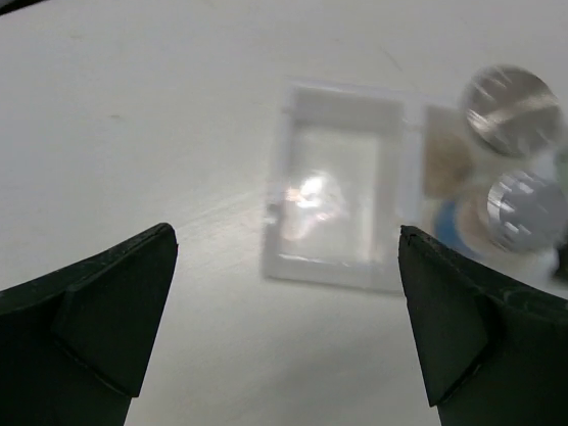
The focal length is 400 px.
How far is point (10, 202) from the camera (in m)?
0.406
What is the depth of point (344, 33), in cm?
46.8
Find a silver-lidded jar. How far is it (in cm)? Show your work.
Position in the image: (513, 112)
Opposite edges: (488, 68), (535, 153)
Size in pixels = √((535 − 488)² + (153 − 68)²) = 97 px
True size ≈ 7.1 cm
Depth = focal length × true size ÷ size in pixels = 400 × 7.1 ÷ 97 = 29.3 cm
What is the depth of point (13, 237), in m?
0.399
